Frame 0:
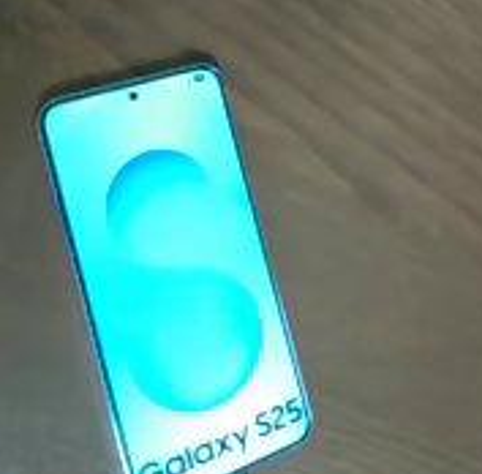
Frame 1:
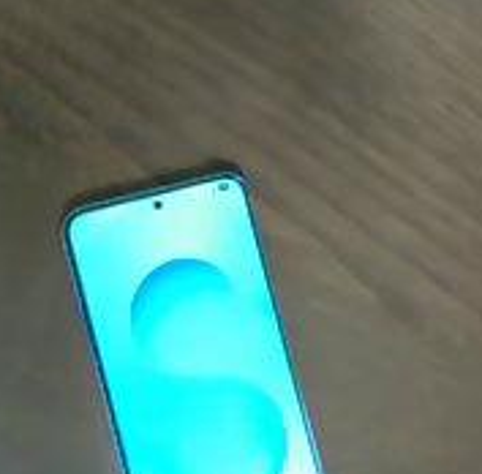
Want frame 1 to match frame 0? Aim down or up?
down
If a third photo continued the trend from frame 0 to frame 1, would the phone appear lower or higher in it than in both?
lower
